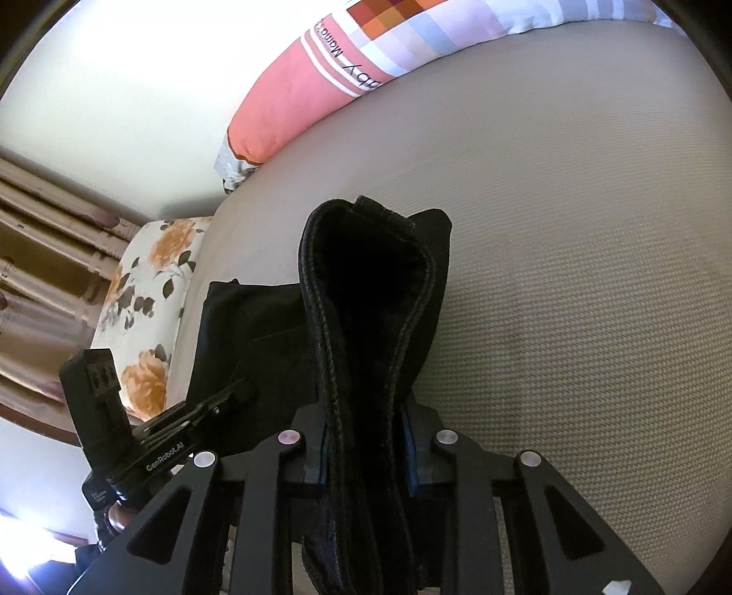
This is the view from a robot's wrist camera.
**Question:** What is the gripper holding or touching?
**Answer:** A black piece of fabric with stitched edges

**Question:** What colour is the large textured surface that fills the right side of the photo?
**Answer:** The textured surface is greyish beige.

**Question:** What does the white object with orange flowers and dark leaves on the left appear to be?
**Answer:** It appears to be a pillow or cushion.

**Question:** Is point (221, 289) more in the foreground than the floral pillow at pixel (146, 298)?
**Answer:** Yes

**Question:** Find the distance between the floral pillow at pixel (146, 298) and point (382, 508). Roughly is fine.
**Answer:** Somewhere around 80 cm.

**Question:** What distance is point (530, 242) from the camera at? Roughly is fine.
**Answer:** Around 15 cm.

